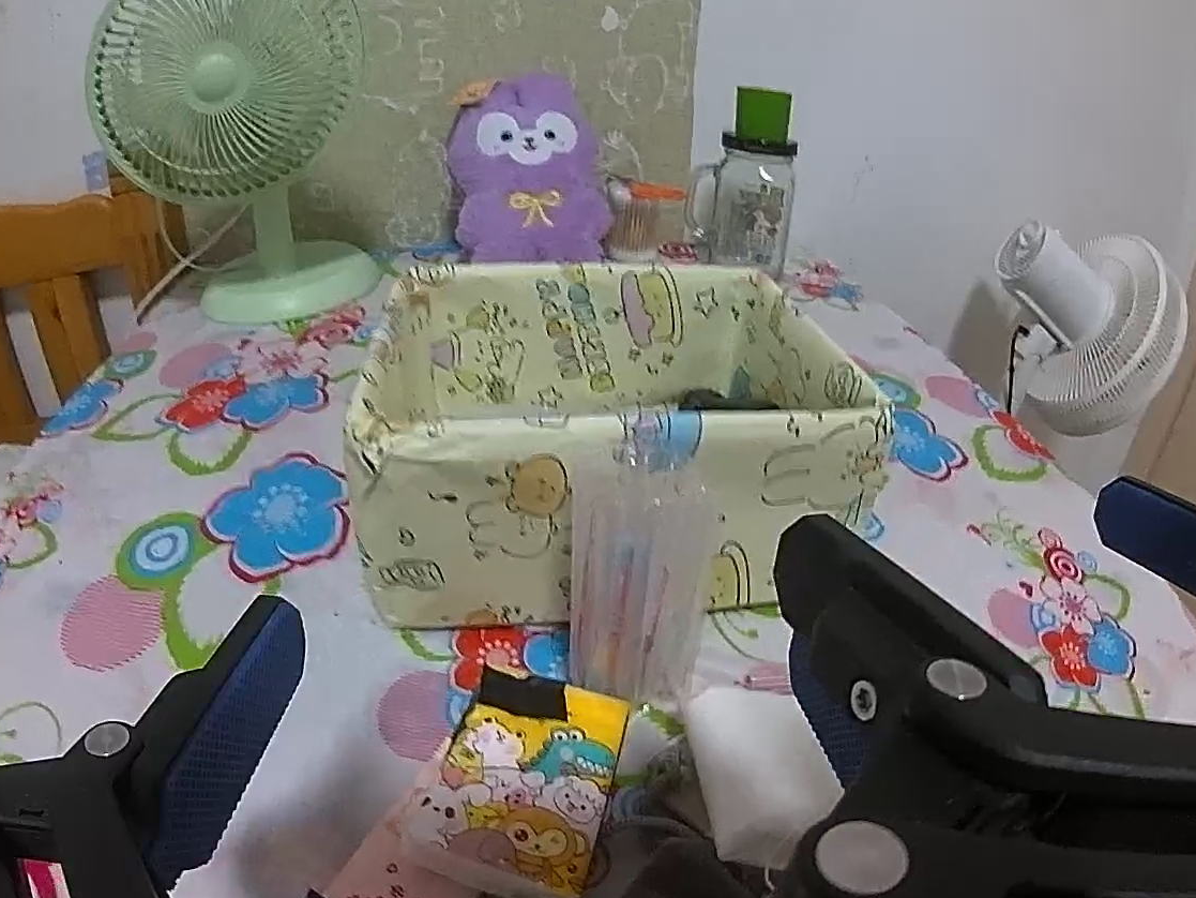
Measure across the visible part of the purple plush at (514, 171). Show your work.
Physical size ≈ 12.9 cm
Edge pixels: (455, 178), (596, 163)
Size in the image = sqrt((596 - 455)^2 + (178 - 163)^2) = 142 px
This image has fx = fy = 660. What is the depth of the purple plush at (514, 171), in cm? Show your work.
Distance = focal length * physical size / size in the image = 660 * 12.9 / 142 = 60.0 cm
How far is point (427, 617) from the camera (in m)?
0.247
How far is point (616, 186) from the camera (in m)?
0.617
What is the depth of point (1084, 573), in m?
0.264
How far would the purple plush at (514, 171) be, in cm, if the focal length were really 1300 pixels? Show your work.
Distance = focal length * physical size / size in the image = 1300 * 12.9 / 142 = 118.1 cm
